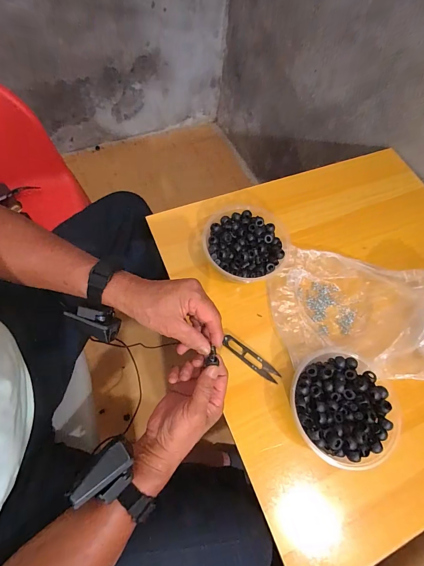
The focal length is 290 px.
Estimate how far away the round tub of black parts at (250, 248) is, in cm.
50.2
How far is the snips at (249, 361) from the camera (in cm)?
44.3
